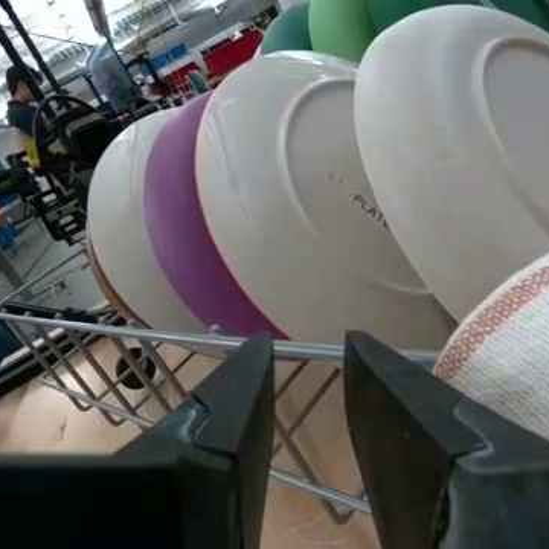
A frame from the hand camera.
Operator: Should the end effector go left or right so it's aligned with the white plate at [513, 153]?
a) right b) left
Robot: a) right
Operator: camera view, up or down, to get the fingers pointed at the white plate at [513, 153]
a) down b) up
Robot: b) up
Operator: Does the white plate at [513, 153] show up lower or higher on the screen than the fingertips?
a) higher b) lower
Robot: a) higher
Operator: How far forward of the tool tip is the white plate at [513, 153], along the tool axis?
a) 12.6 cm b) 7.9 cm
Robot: b) 7.9 cm
